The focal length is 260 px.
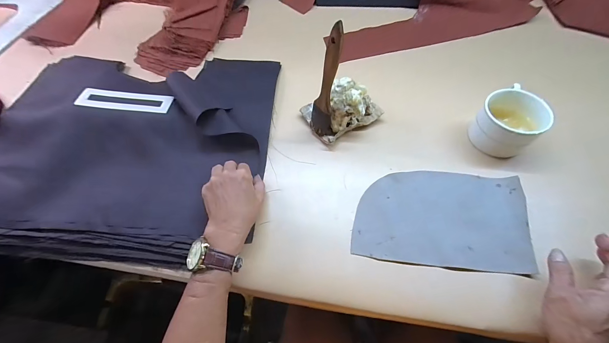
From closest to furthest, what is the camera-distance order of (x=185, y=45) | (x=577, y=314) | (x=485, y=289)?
(x=577, y=314)
(x=485, y=289)
(x=185, y=45)

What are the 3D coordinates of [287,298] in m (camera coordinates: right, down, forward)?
(-0.022, 0.164, 0.340)

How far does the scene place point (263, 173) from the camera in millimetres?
418

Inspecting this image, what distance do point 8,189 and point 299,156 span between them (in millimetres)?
455

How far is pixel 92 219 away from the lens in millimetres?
376

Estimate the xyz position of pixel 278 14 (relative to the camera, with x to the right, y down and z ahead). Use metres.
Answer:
(-0.064, -0.386, 0.646)

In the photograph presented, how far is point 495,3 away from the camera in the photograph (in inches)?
23.92

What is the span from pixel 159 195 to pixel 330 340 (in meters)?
0.376

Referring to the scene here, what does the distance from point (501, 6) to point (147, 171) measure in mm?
815

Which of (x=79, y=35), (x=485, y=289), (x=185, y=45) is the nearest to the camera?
(x=485, y=289)

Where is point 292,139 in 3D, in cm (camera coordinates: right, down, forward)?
(-2.1, -5.6, 45.6)

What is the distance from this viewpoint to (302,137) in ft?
1.501

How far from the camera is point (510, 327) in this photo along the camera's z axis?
0.306 meters

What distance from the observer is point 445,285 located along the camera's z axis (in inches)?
14.32

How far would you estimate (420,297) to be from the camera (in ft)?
1.225

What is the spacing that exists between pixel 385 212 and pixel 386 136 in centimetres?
15.0

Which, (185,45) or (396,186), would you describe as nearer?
(396,186)

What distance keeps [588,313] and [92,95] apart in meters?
0.723

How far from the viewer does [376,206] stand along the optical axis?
375 millimetres

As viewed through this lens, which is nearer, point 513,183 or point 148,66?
point 513,183

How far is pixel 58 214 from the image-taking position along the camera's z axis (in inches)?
14.97

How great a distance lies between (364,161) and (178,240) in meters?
0.300
